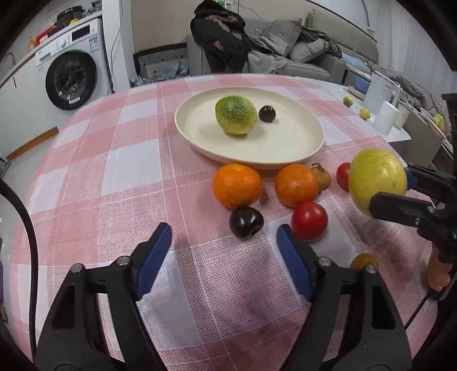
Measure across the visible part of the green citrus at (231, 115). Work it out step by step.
Physical size ≈ 5.0 cm
Opposite edges: (215, 117), (257, 114)
Size in the image = √((257 - 215)² + (117 - 114)²) = 42 px
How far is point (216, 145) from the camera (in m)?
0.207
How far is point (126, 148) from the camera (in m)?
0.207
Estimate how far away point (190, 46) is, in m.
1.192
